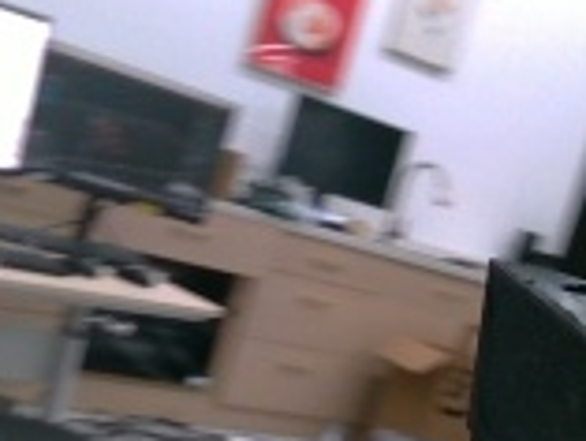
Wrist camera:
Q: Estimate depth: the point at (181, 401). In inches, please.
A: approximately 123.3 in
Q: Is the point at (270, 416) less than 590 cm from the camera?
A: yes
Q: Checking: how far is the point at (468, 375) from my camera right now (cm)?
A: approximately 328.6 cm
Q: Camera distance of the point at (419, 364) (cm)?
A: approximately 334.3 cm
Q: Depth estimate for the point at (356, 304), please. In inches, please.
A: approximately 137.4 in
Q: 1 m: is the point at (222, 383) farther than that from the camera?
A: yes
